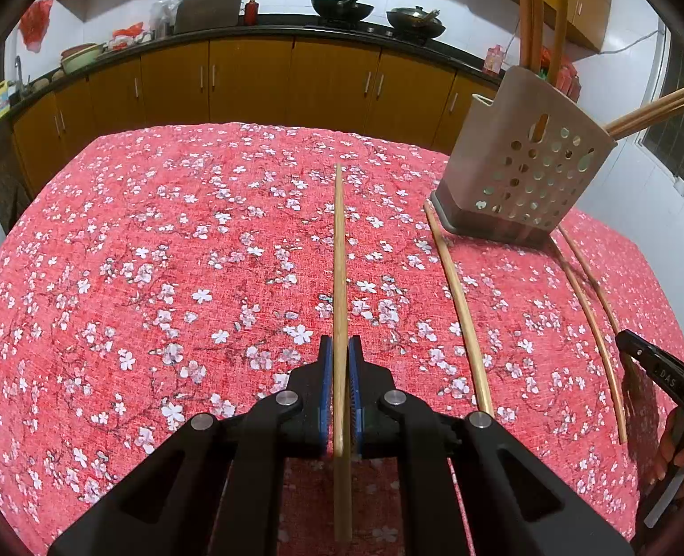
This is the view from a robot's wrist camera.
### Depth estimate for the table at pixel column 162, row 276, please.
136mm

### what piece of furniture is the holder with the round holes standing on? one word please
table

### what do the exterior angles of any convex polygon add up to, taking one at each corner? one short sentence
they always add up to 360 degrees.

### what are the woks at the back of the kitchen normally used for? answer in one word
cooking

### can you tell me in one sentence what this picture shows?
a black gripper is closing around a chopstick on a red floral tablecloth, with more chopsticks and a perforated holder nearby and a kitchen counter behind.

